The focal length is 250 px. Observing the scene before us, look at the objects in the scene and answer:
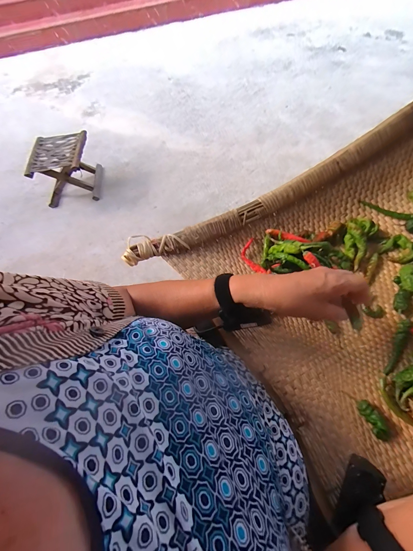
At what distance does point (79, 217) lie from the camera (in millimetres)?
1203

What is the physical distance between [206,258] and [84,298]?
266 mm

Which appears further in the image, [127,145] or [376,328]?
[127,145]

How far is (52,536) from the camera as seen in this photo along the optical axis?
0.126 meters

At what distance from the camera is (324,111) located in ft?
5.298

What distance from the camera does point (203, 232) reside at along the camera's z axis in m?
0.489

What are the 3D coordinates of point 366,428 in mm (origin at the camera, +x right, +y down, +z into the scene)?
(223, 214, 353)

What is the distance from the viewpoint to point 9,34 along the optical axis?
1.879 meters

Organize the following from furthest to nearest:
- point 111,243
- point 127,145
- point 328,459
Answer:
point 127,145 > point 111,243 > point 328,459

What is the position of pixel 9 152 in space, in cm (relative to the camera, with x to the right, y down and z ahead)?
(-107.4, -67.3, 138.1)

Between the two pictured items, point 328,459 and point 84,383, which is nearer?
point 84,383

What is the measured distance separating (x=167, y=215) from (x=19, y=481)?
1170mm

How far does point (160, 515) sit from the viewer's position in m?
0.164

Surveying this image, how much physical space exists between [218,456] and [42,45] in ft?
9.728

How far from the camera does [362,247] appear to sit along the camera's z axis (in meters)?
0.468

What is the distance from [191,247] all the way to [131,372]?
0.307 metres

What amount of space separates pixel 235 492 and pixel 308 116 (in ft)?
6.154

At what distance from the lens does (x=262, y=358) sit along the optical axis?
1.288 feet

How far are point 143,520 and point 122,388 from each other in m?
0.079

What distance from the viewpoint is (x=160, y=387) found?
21.9 centimetres

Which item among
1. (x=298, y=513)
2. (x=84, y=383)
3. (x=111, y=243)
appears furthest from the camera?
(x=111, y=243)

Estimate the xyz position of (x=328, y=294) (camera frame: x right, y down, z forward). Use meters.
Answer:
(0.147, 0.023, 0.303)

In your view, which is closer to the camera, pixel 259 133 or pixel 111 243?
pixel 111 243
